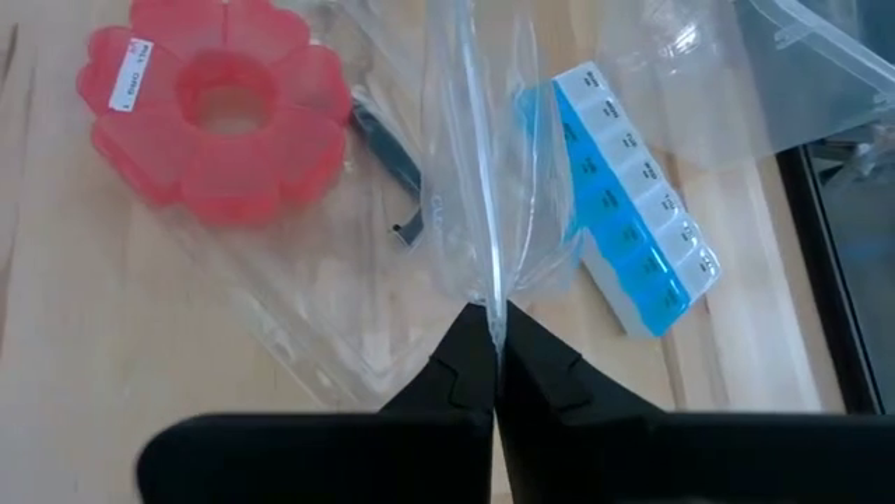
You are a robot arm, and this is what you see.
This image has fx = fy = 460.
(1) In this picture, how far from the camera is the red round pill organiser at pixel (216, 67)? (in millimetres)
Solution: Maybe 236 millimetres.
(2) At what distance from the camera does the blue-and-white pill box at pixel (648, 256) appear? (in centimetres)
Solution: Its depth is about 31.2 centimetres.
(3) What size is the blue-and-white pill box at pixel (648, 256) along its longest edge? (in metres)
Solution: Somewhere around 0.162 metres.
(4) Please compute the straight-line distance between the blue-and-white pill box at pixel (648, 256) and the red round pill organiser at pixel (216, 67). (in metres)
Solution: They're about 0.289 metres apart.
